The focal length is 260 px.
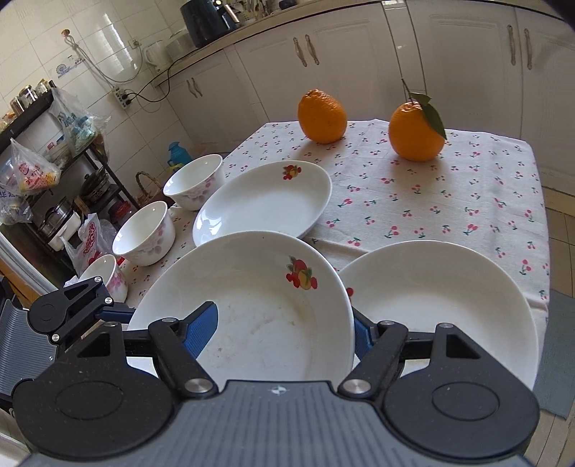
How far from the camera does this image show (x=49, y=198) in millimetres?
1209

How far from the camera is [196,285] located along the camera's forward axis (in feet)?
0.629

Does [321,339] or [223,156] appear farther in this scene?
[223,156]

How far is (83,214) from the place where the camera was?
1.188m

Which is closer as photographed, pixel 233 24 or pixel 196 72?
pixel 233 24

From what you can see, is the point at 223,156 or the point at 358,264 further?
the point at 223,156

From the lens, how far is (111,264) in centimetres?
34.5

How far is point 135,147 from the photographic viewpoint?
157.6cm

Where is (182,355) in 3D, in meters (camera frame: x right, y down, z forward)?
(-0.027, 0.031, 0.068)

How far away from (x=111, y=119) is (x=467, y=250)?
1.944 m

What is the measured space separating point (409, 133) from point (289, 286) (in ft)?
0.848

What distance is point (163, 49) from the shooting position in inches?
52.40

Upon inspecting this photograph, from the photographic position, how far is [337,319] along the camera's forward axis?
0.404ft

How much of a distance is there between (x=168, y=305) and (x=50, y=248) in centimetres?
142.2

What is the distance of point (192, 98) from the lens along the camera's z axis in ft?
4.890

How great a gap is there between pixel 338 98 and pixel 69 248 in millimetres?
1443

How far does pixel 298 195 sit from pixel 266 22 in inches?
38.00

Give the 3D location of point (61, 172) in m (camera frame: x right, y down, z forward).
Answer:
(-1.096, -0.375, 0.987)

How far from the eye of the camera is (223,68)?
3.833 feet

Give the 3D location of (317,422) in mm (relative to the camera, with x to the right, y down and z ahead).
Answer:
(8, 35, 45)

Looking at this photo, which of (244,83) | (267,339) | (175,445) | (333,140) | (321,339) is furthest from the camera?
(244,83)

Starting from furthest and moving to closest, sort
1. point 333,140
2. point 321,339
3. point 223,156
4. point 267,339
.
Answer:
1. point 223,156
2. point 333,140
3. point 267,339
4. point 321,339

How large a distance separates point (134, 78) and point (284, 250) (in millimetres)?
1960
